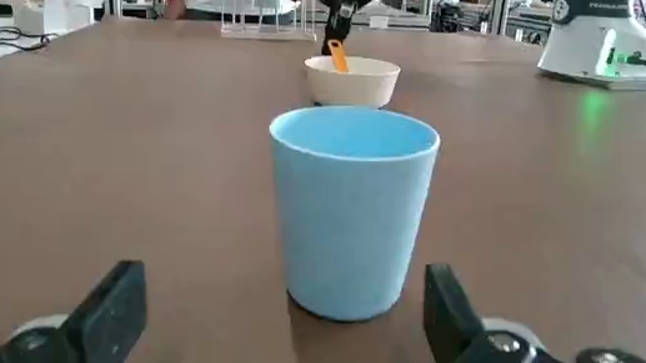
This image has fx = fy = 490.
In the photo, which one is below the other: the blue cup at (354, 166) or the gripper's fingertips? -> the gripper's fingertips
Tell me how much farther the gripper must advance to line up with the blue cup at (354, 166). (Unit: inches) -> 1.3 inches
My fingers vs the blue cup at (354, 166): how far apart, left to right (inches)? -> right 0.9 inches
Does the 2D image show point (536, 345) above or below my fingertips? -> below
